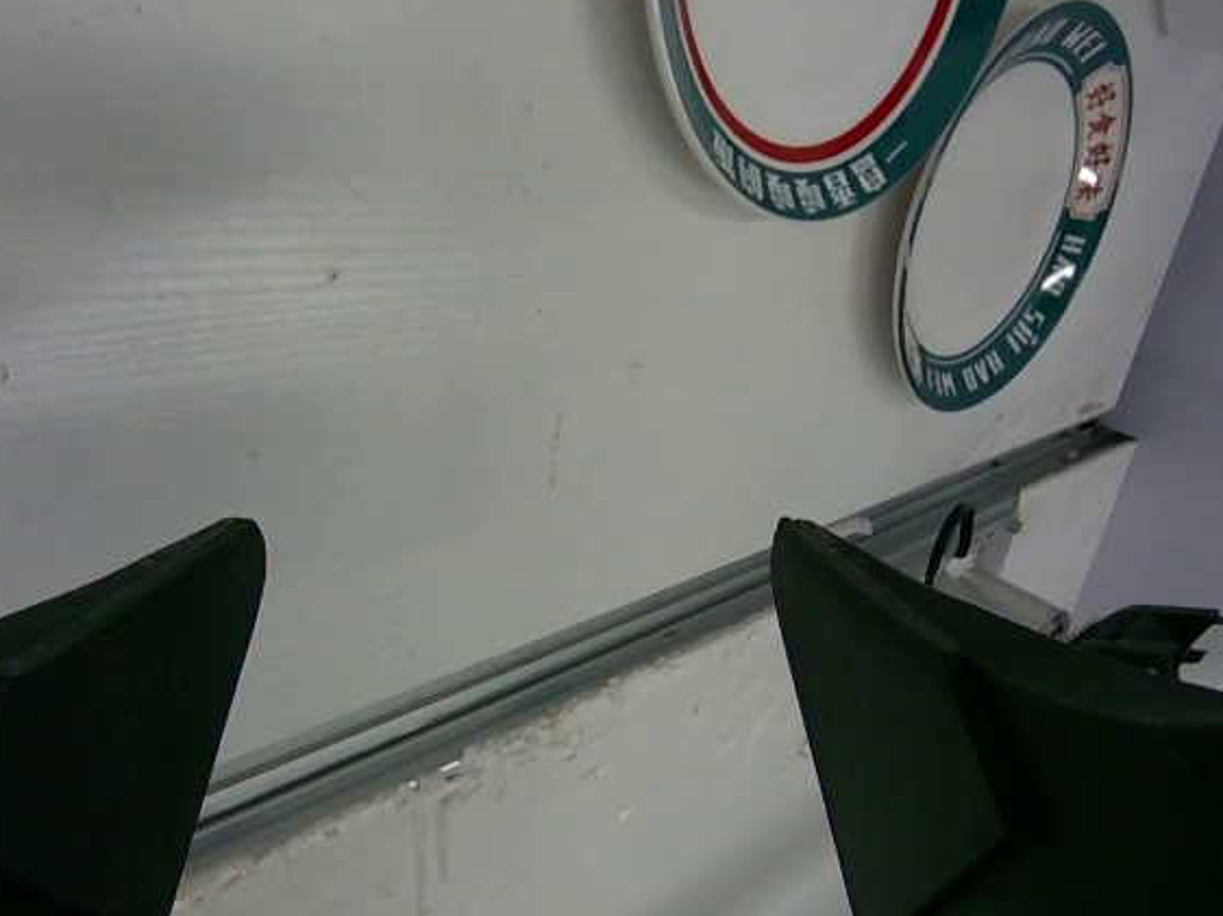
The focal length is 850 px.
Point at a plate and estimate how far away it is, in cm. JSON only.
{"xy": [1017, 186], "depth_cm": 43.7}
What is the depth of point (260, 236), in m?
0.218
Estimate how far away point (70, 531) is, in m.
0.217
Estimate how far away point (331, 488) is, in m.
0.259
